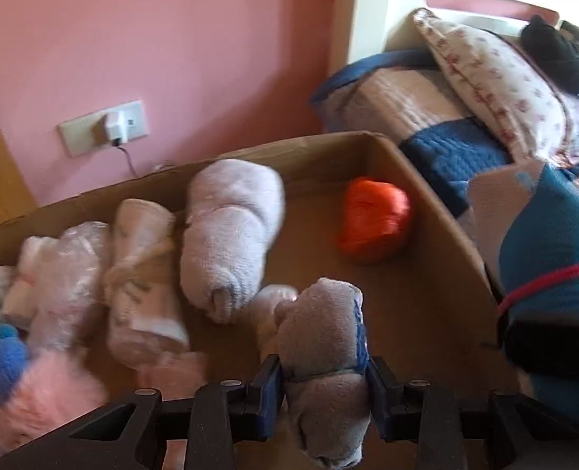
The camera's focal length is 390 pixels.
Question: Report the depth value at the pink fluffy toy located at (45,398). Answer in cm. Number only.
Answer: 13.8

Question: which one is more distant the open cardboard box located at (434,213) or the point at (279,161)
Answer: point at (279,161)

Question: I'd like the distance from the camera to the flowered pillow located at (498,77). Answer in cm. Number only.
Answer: 55.7

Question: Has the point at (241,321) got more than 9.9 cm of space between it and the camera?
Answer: Yes

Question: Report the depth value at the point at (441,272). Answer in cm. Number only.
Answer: 20.8

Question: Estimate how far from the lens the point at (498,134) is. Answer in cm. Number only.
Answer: 54.4

